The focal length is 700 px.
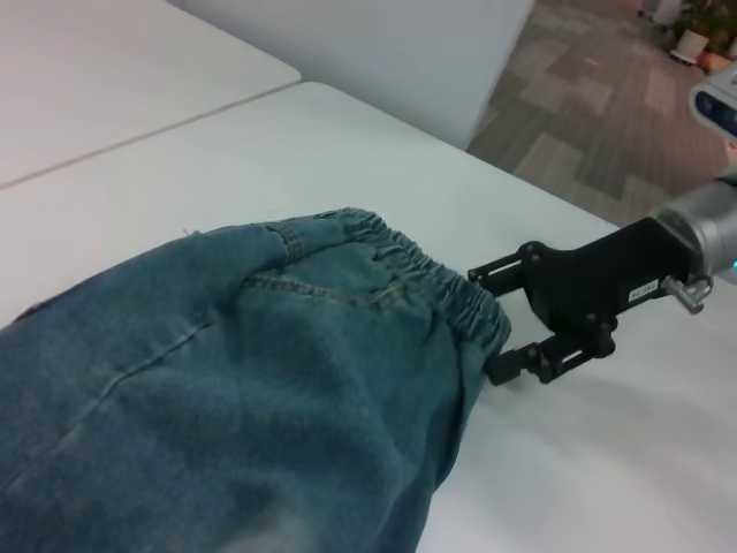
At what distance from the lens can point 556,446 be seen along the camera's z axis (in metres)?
0.42

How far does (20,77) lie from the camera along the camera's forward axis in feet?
1.90

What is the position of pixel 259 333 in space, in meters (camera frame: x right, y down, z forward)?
(-0.051, 0.027, 0.356)

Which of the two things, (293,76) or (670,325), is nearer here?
(670,325)

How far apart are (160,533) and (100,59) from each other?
519mm

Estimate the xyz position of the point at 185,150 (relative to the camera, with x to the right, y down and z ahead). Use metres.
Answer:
(-0.141, -0.105, 0.569)

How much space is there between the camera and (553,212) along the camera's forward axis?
0.71m

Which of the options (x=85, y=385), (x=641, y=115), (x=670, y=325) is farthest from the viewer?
(x=641, y=115)

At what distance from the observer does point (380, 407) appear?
1.136 ft

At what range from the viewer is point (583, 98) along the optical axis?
3.69 metres

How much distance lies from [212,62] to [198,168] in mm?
243

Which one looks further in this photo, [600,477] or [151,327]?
[600,477]

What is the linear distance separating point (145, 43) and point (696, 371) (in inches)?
23.72

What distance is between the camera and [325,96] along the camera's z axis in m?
0.78

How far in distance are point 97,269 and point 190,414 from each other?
5.84 inches

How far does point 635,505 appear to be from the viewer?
0.40 meters

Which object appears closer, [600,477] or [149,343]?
[149,343]

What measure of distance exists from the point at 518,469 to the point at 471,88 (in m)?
0.50

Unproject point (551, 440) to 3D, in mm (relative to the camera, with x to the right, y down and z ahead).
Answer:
(113, 95, 419)

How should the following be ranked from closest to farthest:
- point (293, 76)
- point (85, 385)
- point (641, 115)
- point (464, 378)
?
point (85, 385) < point (464, 378) < point (293, 76) < point (641, 115)

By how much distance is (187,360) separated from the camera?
1.096ft

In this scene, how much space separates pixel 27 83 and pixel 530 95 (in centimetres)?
316.2

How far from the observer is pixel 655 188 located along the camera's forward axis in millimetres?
2897
